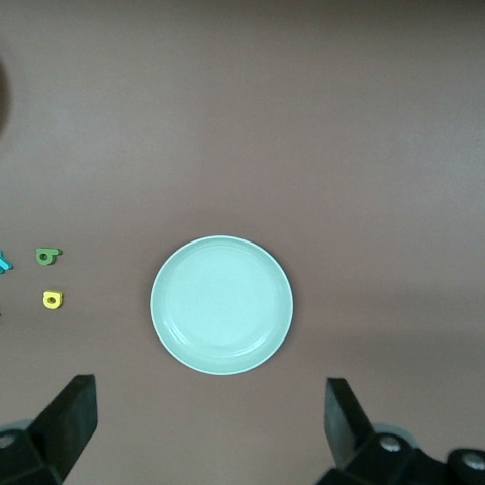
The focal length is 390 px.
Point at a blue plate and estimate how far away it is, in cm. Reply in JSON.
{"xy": [220, 298], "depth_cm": 56.1}
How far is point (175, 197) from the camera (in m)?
0.552
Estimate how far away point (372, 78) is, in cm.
52.3
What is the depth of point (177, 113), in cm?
53.8
